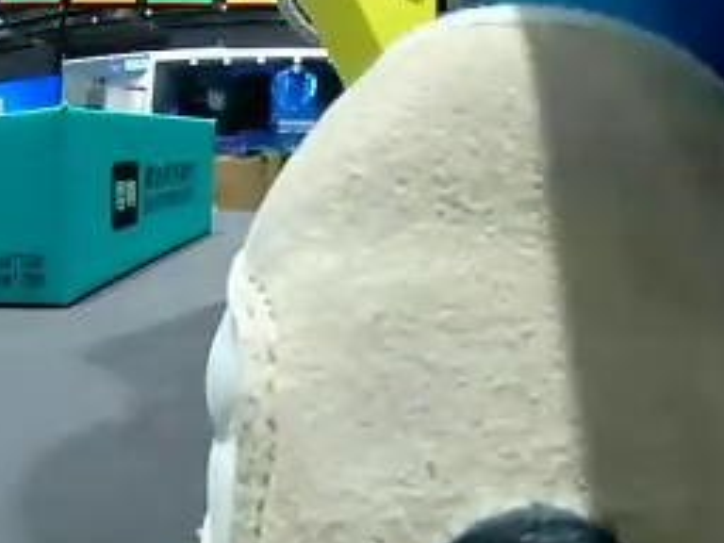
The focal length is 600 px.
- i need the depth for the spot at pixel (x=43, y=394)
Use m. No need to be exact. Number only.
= 0.26
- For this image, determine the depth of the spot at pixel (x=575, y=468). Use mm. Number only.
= 47
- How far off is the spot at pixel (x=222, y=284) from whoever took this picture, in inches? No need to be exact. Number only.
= 19
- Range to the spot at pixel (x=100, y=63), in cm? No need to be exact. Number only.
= 542
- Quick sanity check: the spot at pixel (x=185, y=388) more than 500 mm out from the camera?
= no
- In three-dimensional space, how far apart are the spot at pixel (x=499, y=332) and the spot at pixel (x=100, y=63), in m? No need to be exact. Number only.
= 6.39
